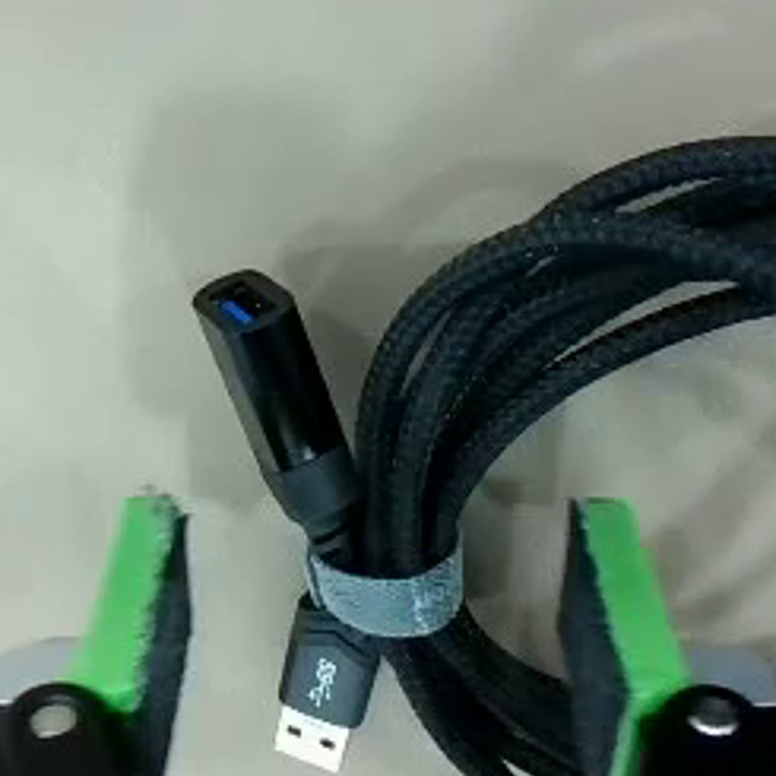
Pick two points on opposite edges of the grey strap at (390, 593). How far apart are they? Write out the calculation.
True size ~ 2.0 cm
Edges: (317, 601), (461, 586)
Apparent size = sqrt((461 - 317)**2 + (601 - 586)**2) = 145 px
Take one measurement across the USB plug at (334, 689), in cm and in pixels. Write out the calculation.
True size ~ 1.4 cm
Edges: (283, 676), (369, 698)
Apparent size = sqrt((369 - 283)**2 + (698 - 676)**2) = 89 px
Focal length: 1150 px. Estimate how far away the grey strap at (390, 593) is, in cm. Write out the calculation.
Depth = focal length * true size / apparent size = 1150 * 2.0 / 145 = 15.9 cm
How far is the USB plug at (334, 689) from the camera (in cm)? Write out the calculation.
Depth = focal length * true size / apparent size = 1150 * 1.4 / 89 = 18.1 cm
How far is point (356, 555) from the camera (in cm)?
15.3
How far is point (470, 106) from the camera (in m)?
0.142
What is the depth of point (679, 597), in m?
0.171
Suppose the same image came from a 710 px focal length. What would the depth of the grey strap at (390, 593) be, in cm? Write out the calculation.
Depth = focal length * true size / apparent size = 710 * 2.0 / 145 = 9.8 cm
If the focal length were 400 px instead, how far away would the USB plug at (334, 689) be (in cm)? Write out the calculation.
Depth = focal length * true size / apparent size = 400 * 1.4 / 89 = 6.3 cm
